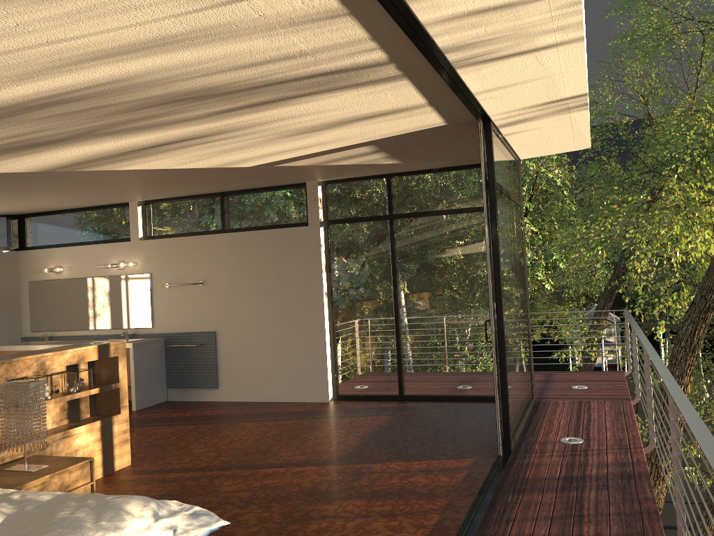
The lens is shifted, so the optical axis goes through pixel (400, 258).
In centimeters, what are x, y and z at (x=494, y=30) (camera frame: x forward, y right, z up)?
(307, 47, 114)

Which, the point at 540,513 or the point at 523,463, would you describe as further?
the point at 523,463

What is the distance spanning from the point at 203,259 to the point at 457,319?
10.3ft

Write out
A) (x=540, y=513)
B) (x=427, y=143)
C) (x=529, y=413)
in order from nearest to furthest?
(x=540, y=513) → (x=427, y=143) → (x=529, y=413)

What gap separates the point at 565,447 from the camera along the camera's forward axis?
461 cm

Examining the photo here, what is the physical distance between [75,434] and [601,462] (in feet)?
12.1

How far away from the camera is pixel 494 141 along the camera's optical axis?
4.77 meters

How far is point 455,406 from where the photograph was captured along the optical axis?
6278 millimetres

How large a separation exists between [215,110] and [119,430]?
9.18 feet

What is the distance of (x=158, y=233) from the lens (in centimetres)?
767

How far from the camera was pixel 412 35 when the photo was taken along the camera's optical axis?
2884 mm

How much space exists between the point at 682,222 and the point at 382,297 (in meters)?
3.43

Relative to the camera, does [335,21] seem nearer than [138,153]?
Yes

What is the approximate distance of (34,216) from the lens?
828 cm

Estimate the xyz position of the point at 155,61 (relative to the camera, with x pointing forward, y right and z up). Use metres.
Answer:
(2.63, -1.05, 0.84)

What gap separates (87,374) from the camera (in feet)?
14.8

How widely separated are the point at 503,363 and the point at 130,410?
4.65 metres

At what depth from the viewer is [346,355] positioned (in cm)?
691

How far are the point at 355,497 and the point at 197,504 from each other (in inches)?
39.2

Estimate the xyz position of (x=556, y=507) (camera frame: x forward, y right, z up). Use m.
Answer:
(3.48, 0.88, -1.40)

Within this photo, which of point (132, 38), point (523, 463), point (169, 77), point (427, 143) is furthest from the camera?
point (427, 143)

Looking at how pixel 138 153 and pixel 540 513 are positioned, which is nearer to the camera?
pixel 540 513

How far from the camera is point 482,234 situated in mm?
6454
